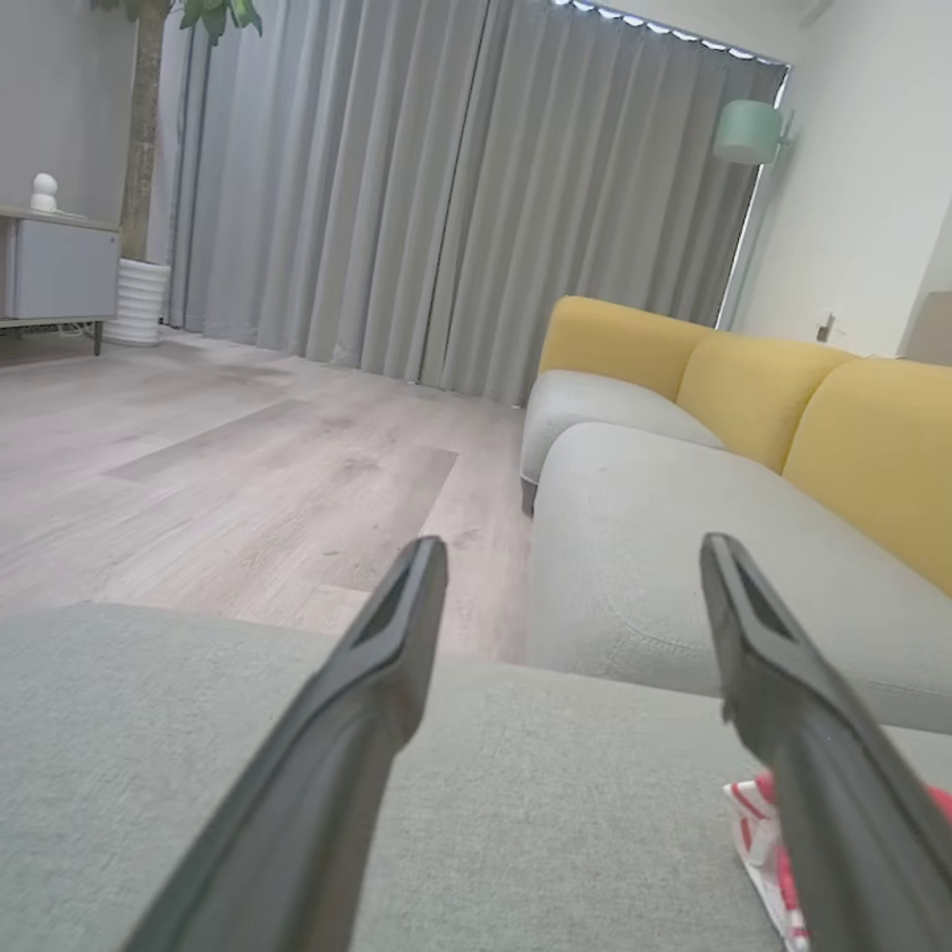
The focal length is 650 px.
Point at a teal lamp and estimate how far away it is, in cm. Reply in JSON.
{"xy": [754, 140], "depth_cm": 287.3}
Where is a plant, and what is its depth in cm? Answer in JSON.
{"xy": [142, 147], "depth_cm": 263.0}
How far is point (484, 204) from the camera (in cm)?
339.3
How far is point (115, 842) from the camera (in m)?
0.236
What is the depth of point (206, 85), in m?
3.162
